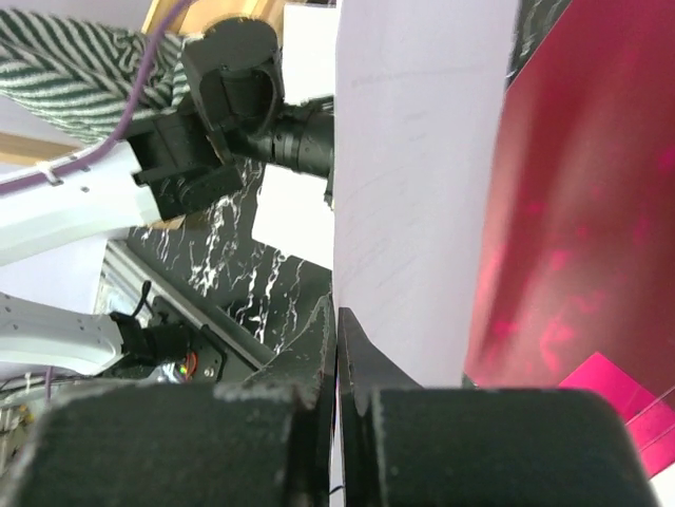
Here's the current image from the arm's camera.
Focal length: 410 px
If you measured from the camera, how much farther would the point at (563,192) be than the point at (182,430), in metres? Approx. 0.31 m.
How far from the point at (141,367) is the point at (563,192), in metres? Approx. 0.55 m.
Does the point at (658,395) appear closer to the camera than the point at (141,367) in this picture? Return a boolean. True
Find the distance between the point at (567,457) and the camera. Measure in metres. Approx. 0.03 m.
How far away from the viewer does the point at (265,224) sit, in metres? Approx. 0.56 m.
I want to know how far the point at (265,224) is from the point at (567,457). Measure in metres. Approx. 0.54 m.
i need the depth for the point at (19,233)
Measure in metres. Approx. 0.29 m.
